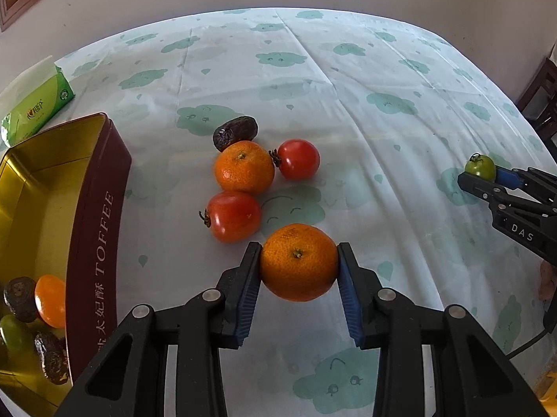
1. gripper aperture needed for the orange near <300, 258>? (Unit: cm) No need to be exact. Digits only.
3
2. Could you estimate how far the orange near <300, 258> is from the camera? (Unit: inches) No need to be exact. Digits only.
4
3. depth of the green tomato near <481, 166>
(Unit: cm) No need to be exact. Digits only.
19
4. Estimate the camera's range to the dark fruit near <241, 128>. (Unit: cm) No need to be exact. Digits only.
17
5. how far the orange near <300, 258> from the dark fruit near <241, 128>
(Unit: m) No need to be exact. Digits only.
0.11
